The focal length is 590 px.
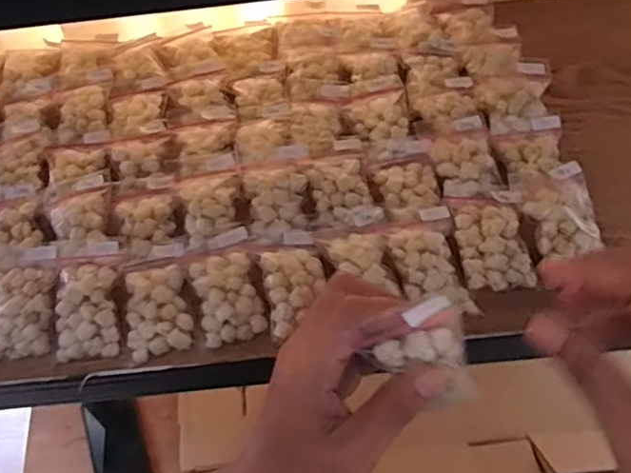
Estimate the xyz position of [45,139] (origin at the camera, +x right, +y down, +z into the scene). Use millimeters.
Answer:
(-197, -71, 405)

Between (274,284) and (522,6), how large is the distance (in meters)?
0.330

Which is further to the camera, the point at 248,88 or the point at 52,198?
the point at 248,88

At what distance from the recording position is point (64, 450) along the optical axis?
2.500ft

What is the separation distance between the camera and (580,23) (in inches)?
19.60

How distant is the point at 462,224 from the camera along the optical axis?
0.379m

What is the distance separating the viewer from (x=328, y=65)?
45.0cm

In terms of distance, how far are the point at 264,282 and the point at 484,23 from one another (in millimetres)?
284

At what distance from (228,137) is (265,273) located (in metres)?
0.111

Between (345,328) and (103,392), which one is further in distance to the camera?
(103,392)

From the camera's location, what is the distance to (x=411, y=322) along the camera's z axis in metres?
0.267

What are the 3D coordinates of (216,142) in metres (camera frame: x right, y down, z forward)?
(-0.070, -0.066, 0.403)

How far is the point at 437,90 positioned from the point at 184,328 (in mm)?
248

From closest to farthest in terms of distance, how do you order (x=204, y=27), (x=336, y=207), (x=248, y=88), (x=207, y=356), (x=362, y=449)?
(x=362, y=449)
(x=207, y=356)
(x=336, y=207)
(x=248, y=88)
(x=204, y=27)

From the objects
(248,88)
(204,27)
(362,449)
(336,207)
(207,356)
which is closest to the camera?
(362,449)

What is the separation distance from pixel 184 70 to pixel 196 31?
0.052 meters

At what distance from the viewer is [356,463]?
10.69 inches

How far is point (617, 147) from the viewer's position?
0.441 metres

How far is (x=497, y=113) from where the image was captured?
0.426m

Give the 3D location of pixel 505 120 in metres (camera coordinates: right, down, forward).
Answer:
(0.130, -0.081, 0.424)

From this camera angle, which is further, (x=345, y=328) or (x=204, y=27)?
(x=204, y=27)

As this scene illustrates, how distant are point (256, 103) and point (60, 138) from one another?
0.480ft

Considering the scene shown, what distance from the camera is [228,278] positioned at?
35.0cm
